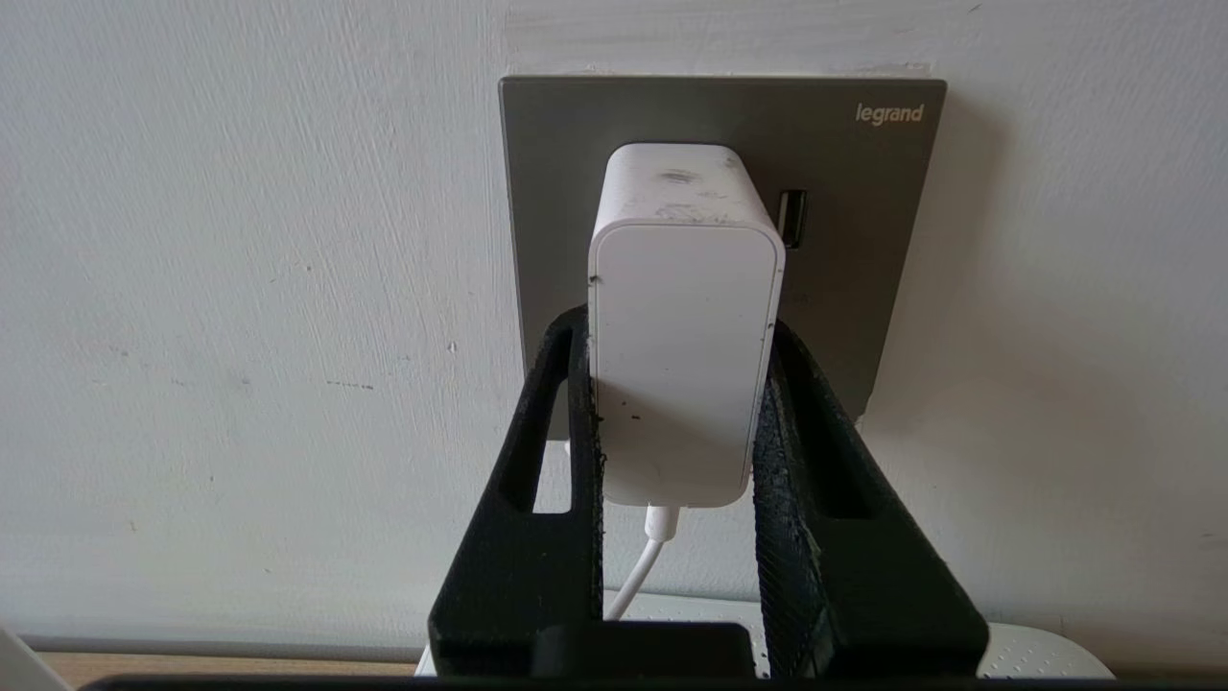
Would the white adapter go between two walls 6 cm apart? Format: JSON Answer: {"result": true}
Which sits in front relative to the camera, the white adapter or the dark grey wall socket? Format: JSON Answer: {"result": "white adapter"}
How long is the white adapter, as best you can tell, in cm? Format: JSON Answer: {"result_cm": 7}
